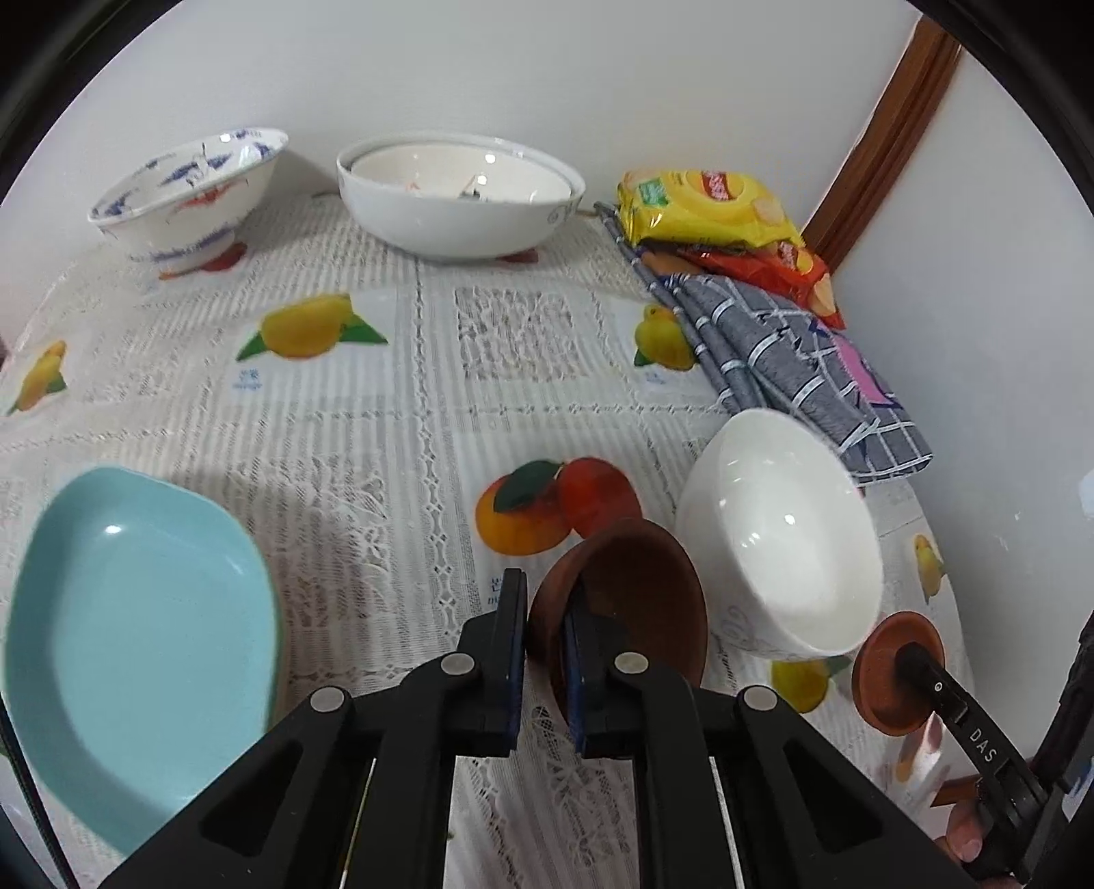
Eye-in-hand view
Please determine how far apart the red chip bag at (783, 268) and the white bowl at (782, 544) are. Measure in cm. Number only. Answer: 31.7
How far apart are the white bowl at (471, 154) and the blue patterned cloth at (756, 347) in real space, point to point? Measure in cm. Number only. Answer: 30.6
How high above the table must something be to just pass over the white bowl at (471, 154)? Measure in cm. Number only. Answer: 6.8
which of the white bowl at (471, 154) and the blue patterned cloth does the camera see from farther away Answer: white bowl
